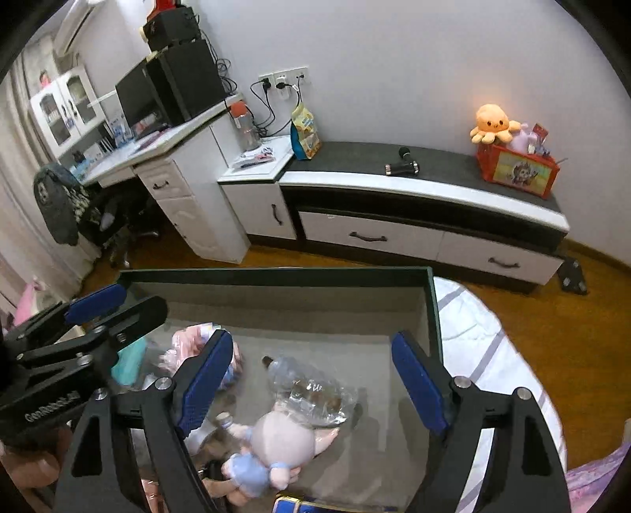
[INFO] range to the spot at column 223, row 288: 180 millimeters.
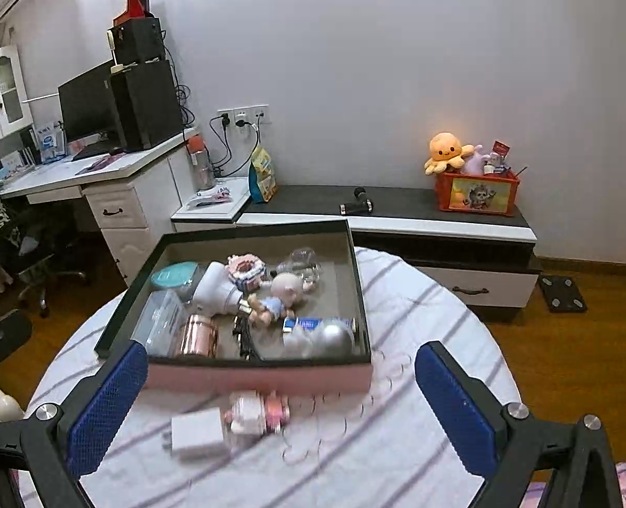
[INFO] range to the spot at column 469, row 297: 1170 millimeters.
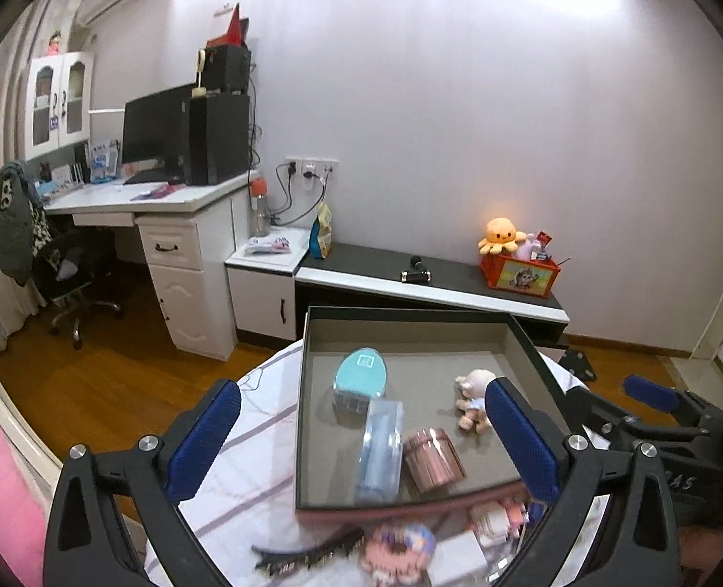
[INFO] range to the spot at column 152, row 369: 1077 millimeters.
